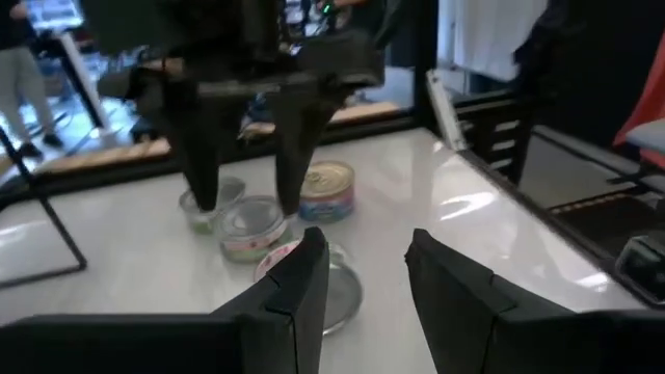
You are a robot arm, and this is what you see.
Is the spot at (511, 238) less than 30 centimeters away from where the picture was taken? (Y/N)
N

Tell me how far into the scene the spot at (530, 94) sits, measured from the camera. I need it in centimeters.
roughly 65.5 centimeters

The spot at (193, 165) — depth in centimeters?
roughly 22.3 centimeters

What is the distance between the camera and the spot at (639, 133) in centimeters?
roughly 174.6 centimeters

